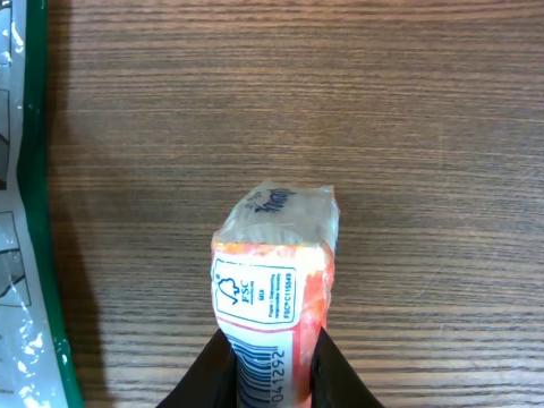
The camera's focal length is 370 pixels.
<question>What is the range offset of pixel (452, 371) behind pixel (22, 25)? Reply in plain English.</question>
<answer>Close to 27 mm.</answer>
<question>What is the range offset of pixel (392, 339) behind pixel (311, 269)? Reply in plain English.</question>
<answer>Close to 96 mm.</answer>
<question>how far apart pixel (392, 339) and pixel (311, 269)
Reply in plain English.</question>
<answer>It's about 117 mm.</answer>
